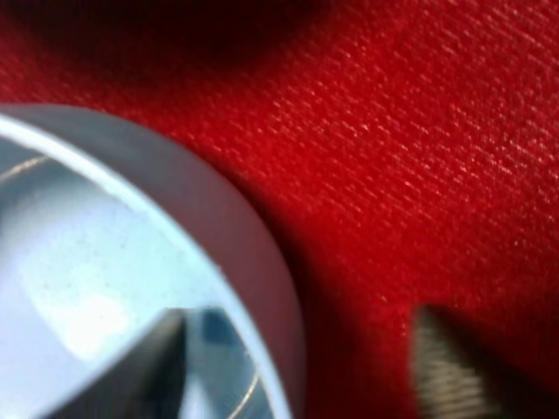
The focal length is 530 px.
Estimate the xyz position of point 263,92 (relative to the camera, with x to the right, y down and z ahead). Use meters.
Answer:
(-0.004, -0.026, 0.117)

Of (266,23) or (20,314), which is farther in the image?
(20,314)

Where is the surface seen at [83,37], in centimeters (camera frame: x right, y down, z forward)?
(-4.4, -3.9, 12.1)

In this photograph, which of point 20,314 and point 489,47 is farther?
point 20,314

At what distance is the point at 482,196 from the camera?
0.12 m

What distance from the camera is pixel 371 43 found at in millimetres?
111

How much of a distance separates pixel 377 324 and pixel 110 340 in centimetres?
7.0

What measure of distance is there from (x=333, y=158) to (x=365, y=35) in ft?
0.09

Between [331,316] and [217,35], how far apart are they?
0.07 meters

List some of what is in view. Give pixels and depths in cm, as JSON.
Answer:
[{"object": "bowl", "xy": [106, 263], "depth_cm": 13.0}]

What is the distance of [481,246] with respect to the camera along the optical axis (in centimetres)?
11.8

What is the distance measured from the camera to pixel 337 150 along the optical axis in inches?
4.64

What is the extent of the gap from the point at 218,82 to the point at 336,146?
30mm

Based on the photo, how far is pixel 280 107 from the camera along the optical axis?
11.7 cm

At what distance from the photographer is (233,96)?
4.66 inches

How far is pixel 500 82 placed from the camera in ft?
0.36

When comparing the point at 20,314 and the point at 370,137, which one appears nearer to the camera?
the point at 370,137

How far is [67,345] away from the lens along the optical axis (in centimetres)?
13.8
